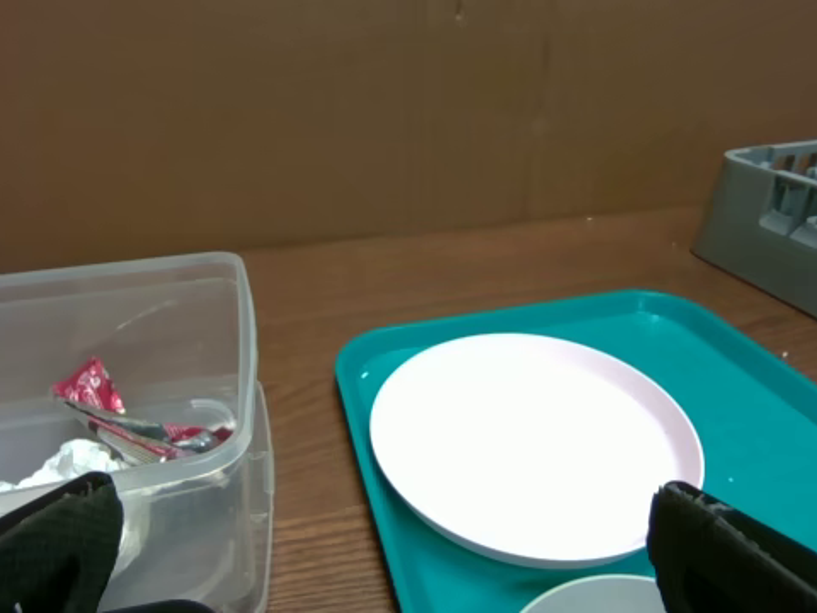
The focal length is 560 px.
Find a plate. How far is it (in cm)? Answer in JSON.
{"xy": [531, 440], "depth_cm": 33.7}
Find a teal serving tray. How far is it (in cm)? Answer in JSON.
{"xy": [807, 467], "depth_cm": 31.9}
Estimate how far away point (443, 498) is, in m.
0.299
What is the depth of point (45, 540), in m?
0.075
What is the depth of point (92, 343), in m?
0.348
